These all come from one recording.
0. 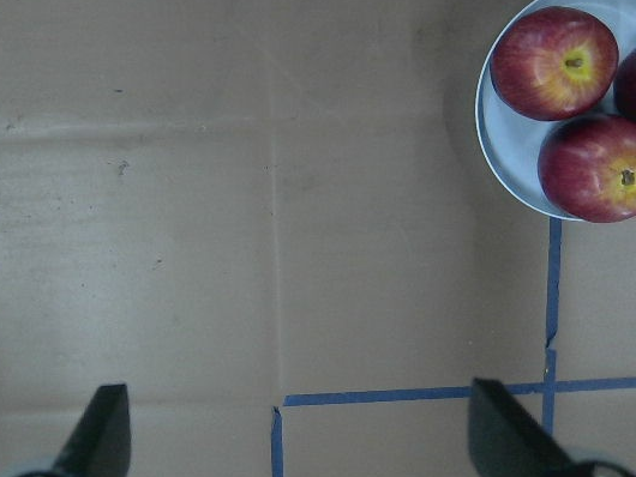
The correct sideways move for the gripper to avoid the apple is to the left.
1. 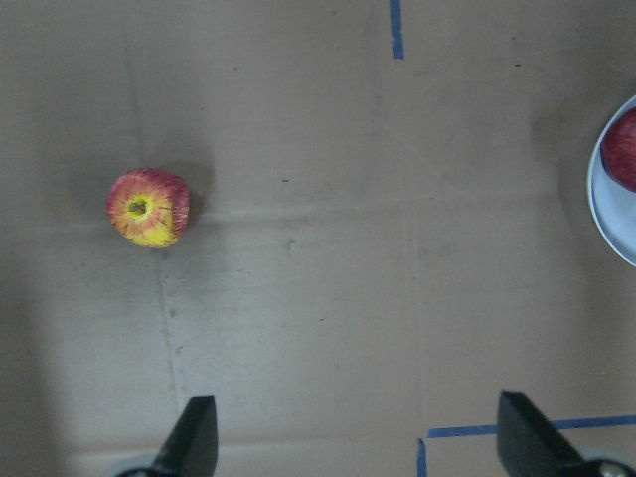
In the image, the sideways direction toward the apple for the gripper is left.
